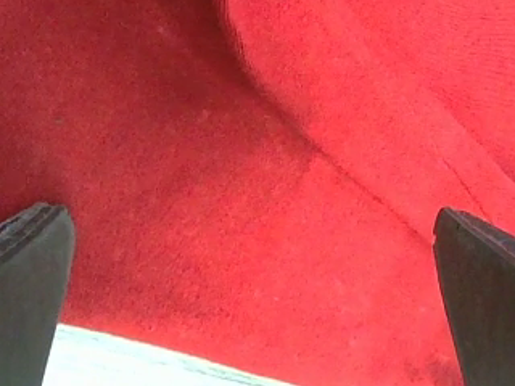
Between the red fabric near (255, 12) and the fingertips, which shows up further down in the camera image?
the fingertips
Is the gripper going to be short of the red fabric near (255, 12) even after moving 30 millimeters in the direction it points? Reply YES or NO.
YES
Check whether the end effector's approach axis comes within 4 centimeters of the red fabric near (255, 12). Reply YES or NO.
YES
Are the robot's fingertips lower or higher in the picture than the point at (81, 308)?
higher
